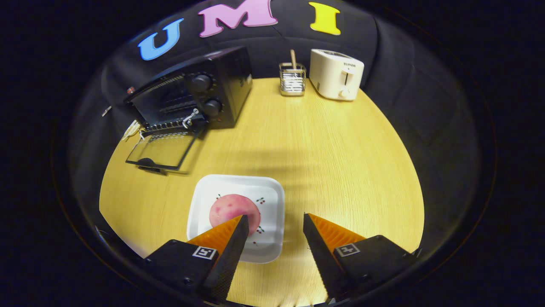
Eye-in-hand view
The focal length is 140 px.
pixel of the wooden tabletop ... (332, 162)
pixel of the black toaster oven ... (199, 94)
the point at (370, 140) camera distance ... 267 millimeters.
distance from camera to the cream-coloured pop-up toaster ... 281 millimeters.
